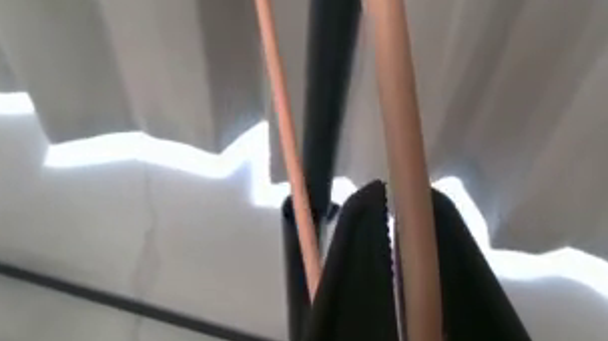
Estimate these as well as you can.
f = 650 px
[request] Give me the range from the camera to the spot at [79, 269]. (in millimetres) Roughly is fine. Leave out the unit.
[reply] 1117
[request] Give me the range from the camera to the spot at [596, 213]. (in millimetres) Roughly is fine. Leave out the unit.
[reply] 990
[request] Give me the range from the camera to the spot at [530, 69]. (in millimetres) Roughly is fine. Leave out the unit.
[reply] 815
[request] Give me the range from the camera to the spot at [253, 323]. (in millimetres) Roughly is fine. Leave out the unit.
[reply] 1076
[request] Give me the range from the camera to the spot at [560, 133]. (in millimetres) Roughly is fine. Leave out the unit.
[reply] 850
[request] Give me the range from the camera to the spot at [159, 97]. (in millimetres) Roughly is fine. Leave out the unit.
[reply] 1075
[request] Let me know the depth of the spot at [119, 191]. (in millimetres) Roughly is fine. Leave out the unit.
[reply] 1178
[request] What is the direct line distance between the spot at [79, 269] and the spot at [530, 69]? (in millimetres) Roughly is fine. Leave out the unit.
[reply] 794
